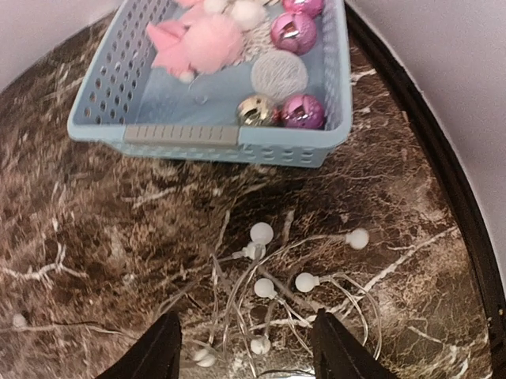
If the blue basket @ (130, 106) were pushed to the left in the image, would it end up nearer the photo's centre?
No.

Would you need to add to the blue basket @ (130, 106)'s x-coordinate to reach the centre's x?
Yes.

